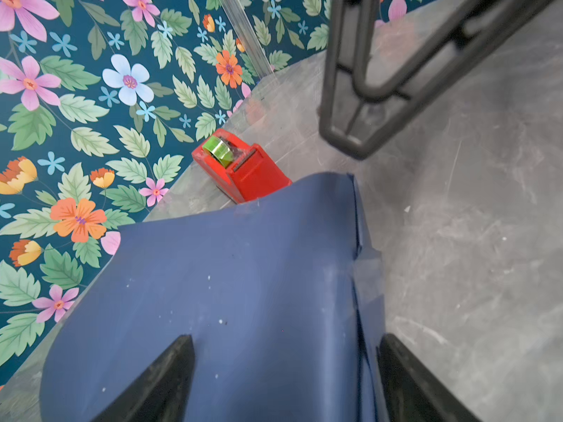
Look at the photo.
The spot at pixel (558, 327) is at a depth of 10.8 centimetres.
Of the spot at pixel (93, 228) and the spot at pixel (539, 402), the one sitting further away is the spot at pixel (93, 228).
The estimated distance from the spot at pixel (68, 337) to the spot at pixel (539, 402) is 27.8 centimetres.
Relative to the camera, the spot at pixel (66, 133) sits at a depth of 42.9 centimetres.
